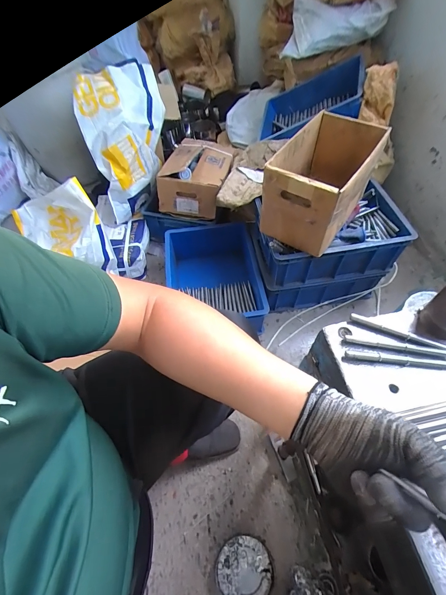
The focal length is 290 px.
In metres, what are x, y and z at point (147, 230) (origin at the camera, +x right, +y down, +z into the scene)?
(-0.280, -0.247, 1.069)

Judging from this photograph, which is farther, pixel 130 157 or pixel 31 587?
pixel 130 157

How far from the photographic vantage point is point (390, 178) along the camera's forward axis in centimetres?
124.3

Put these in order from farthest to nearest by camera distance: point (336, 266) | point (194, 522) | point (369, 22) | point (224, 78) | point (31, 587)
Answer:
point (224, 78), point (369, 22), point (336, 266), point (194, 522), point (31, 587)

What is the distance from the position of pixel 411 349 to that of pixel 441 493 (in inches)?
10.18

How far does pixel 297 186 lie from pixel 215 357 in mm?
475

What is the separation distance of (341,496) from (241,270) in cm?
72.5

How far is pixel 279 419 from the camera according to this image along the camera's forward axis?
1.008ft

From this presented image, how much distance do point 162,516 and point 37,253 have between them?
2.350 ft

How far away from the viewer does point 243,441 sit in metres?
0.786

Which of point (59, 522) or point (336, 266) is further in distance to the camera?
point (336, 266)

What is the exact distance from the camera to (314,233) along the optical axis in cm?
71.4

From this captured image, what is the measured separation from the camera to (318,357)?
505mm

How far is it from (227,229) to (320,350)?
63.4 centimetres

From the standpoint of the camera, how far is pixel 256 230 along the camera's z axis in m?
0.990

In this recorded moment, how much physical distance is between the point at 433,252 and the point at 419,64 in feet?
2.176

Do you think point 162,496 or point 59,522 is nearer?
point 59,522

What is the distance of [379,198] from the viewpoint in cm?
90.7

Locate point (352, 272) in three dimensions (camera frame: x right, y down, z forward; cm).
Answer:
(39.1, -7.4, 87.5)

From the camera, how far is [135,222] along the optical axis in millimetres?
1123

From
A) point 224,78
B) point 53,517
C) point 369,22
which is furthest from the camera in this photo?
point 224,78

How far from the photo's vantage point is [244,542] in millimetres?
660

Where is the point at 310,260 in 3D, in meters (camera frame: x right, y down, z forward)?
(0.240, -0.101, 0.790)
